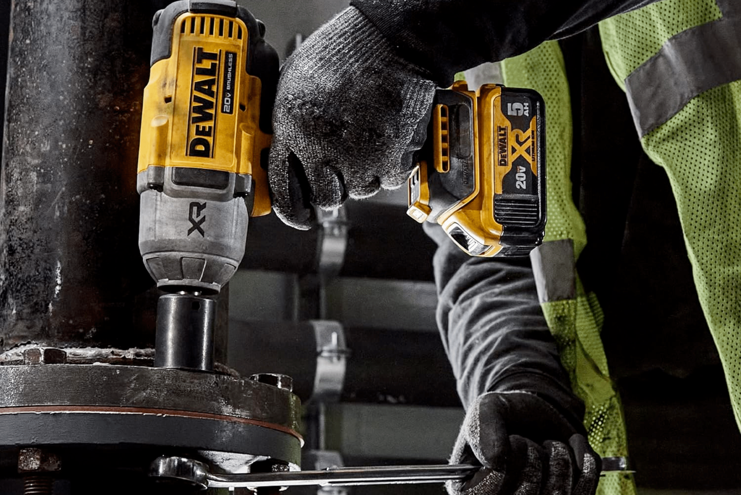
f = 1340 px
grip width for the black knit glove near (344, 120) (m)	0.103
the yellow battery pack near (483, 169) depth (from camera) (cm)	97.5
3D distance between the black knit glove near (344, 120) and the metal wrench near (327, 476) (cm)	24.0
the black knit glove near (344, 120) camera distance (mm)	912
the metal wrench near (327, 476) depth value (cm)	88.8
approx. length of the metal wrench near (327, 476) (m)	0.313
